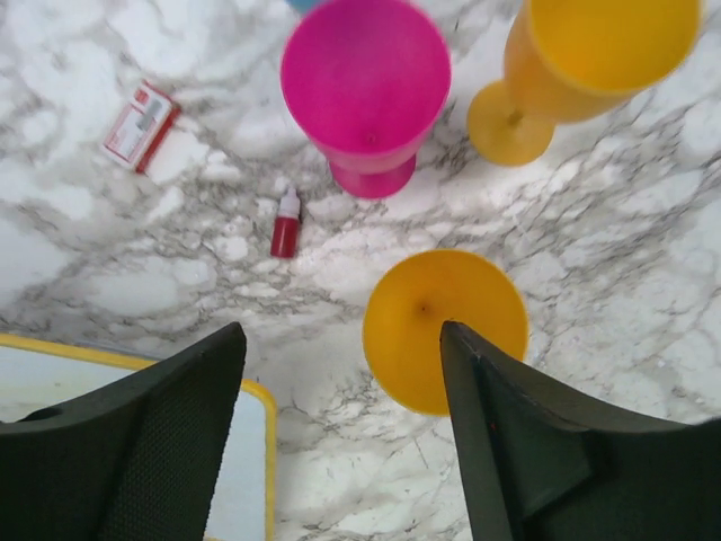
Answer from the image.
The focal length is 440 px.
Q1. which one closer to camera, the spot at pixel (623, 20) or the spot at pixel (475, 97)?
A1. The spot at pixel (623, 20)

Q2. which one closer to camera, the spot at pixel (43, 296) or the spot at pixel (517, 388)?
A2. The spot at pixel (517, 388)

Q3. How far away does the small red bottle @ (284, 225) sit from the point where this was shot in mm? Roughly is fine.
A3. 365 millimetres

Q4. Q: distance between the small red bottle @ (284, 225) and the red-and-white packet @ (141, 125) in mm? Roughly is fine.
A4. 150 millimetres

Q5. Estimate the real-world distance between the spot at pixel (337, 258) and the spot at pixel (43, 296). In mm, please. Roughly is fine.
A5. 269 millimetres

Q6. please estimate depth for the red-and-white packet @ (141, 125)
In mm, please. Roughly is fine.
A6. 371 millimetres

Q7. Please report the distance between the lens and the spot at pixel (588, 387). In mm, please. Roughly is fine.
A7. 378 millimetres

